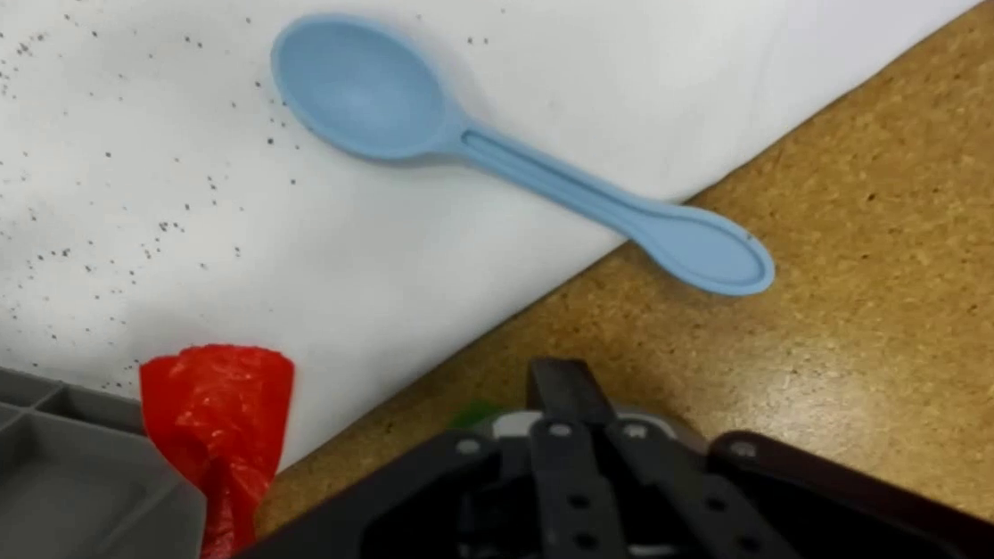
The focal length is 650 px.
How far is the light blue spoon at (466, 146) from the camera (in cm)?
17.2
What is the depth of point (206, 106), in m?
0.181
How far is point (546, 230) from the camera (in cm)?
18.5
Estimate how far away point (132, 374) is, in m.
0.209
